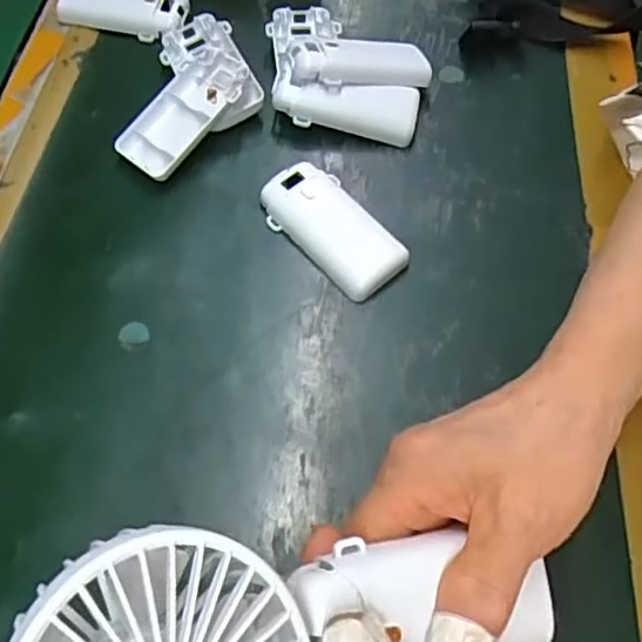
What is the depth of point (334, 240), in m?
0.383
